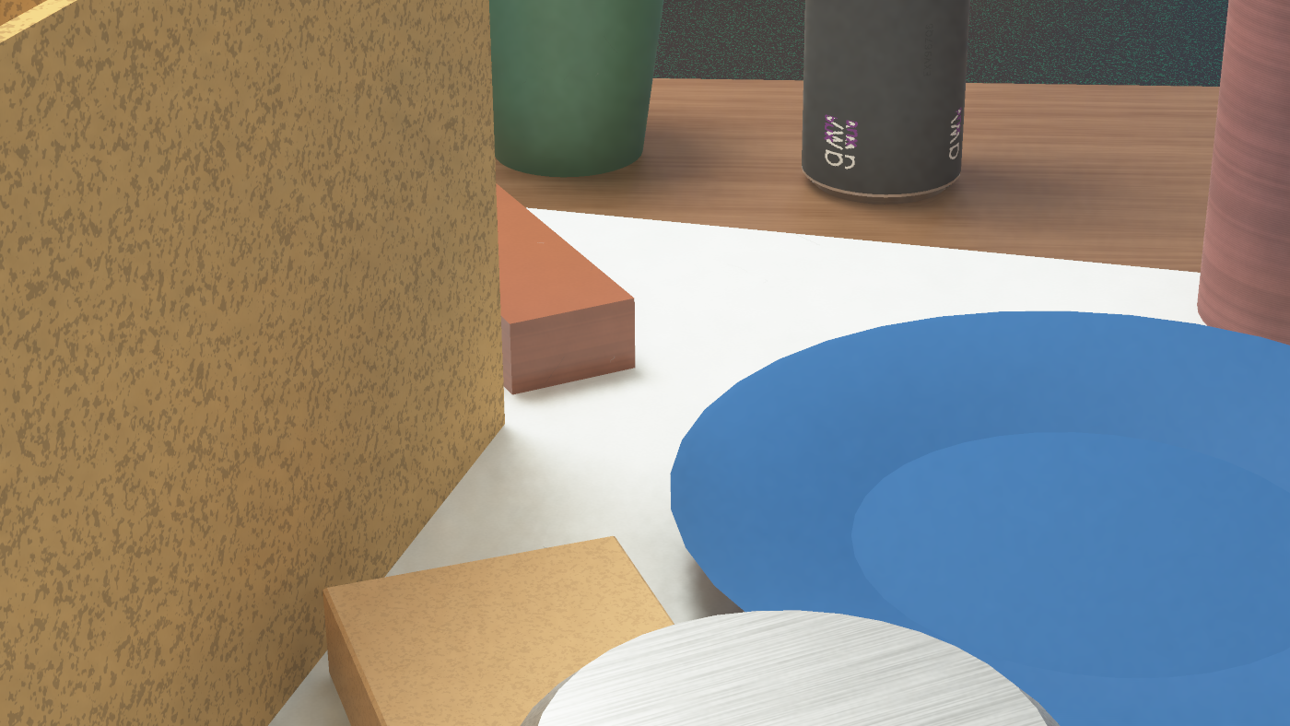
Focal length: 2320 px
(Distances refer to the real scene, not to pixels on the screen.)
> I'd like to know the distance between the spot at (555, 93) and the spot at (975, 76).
2.498 m.
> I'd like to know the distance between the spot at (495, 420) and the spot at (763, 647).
0.299 m.
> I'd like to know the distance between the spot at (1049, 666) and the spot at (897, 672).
0.202 m.
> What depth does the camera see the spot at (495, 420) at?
0.606 m.
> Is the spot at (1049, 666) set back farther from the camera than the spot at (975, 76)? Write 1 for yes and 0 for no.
0
